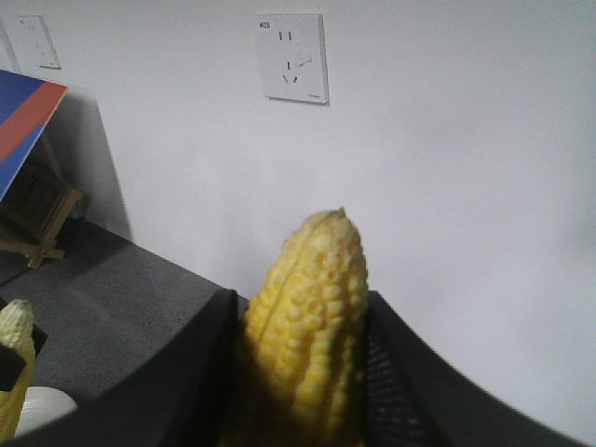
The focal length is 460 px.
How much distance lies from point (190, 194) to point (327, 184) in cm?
29.6

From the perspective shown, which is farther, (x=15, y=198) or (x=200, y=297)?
(x=15, y=198)

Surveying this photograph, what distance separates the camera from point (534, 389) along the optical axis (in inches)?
19.06

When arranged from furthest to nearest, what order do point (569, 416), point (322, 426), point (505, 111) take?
point (569, 416) → point (505, 111) → point (322, 426)

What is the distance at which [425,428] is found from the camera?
0.216 ft

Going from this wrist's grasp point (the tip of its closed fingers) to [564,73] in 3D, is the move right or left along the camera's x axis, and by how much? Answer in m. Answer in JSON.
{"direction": "right", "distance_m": 0.194}

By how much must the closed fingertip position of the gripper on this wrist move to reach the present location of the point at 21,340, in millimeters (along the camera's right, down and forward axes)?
(-176, 53, 174)

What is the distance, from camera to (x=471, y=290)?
47.9 cm

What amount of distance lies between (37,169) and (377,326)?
1134 millimetres

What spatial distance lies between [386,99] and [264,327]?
1.263 feet

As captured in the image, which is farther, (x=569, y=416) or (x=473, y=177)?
(x=569, y=416)

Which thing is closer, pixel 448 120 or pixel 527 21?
pixel 527 21

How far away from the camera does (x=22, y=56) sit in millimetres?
908

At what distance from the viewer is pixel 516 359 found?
483 millimetres

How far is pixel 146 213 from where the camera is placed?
0.881 metres

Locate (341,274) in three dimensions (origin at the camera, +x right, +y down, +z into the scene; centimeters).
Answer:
(0.8, 1.3, 9.4)

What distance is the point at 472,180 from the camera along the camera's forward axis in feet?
1.398

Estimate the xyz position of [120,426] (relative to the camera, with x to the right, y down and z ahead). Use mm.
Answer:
(-23, 28, 60)

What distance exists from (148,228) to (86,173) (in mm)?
199

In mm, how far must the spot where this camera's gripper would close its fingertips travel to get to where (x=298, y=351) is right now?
30

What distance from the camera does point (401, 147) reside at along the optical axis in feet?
1.508

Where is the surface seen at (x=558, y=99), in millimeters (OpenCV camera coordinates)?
(195, -84, 352)

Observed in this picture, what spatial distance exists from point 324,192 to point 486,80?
0.233m

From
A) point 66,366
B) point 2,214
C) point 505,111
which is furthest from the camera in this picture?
point 2,214

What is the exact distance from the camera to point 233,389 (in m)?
0.073

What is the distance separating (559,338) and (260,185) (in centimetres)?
38.9

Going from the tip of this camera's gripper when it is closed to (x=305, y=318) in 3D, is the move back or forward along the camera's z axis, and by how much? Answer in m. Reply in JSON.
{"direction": "back", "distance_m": 0.028}
